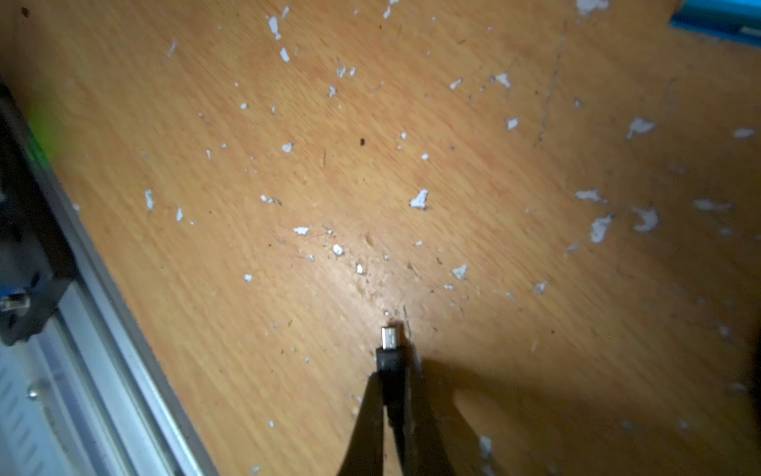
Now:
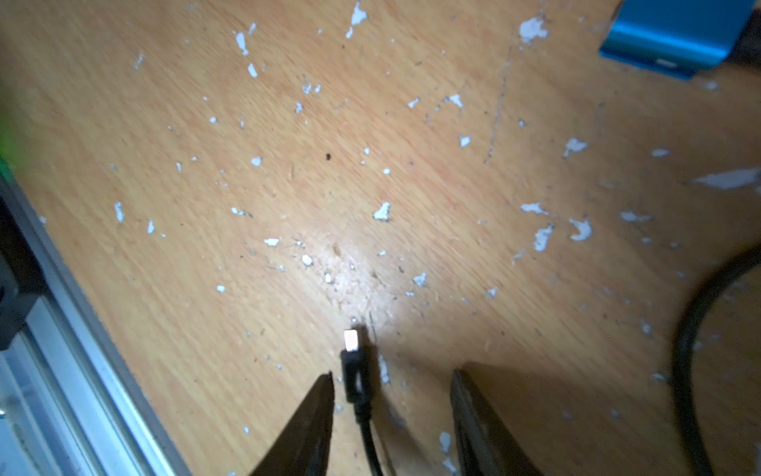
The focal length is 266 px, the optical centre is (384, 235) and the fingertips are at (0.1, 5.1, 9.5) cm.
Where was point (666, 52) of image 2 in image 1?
[754, 18]
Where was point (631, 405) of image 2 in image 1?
[704, 416]
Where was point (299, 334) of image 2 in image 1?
[328, 326]
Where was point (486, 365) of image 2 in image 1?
[533, 367]
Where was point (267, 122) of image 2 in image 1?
[299, 107]
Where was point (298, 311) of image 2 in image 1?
[327, 302]
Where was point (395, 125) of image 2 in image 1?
[435, 108]
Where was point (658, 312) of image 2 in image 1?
[739, 313]
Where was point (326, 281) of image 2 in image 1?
[357, 271]
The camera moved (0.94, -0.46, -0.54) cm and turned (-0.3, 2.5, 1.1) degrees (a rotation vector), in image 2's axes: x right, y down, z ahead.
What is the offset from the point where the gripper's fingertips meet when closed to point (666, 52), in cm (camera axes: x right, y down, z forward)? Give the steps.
In image 1: (754, 18)
Lens distortion: small, but non-square pixels can throw off triangulation
Depth by eye ~ 7.7 cm
Right of the camera ~ 8.2 cm
Down from the camera ~ -5.0 cm
From the fingertips = (right, down, depth) - fingertips = (8.2, -5.0, 7.7) - (0.1, 5.1, 9.5) = (8.1, -10.1, -1.8) cm
Between the fingers? no
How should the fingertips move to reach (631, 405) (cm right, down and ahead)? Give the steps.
In image 1: (704, 416)
Lens distortion: small
With the camera's turn undone = (704, 416) rotated by (0.3, -2.5, -1.1) degrees = (679, 399)
Parallax in x = 679 - 631 = 48 px
Pixels from centre = 679 - 384 = 295 px
Depth = (focal length * move right - pixels from centre * move ahead) / parallax = (266 * 0.94 - 295 * (-0.54)) / 48 = (250.04 - (-159.3)) / 48 = 409.34 / 48 = 8.5 cm
Right of the camera ~ 7.9 cm
Down from the camera ~ 5.1 cm
From the fingertips = (right, down, depth) - fingertips = (7.9, 5.1, 8.5) - (0.1, 5.1, 9.5) = (7.8, 0.0, -1.0) cm
Between the fingers? no
